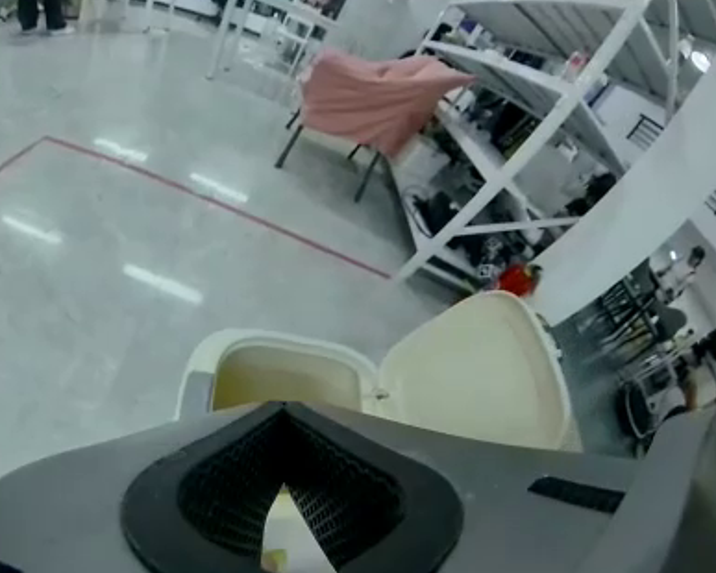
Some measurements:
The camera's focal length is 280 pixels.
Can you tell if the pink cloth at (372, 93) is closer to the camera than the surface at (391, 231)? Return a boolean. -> true
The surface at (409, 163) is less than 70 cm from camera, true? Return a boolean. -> false
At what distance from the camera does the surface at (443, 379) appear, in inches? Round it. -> approx. 13 in
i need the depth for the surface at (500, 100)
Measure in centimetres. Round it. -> approx. 211 cm
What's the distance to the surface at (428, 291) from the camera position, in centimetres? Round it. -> approx. 142 cm
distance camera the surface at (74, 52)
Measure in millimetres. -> approx. 901 mm
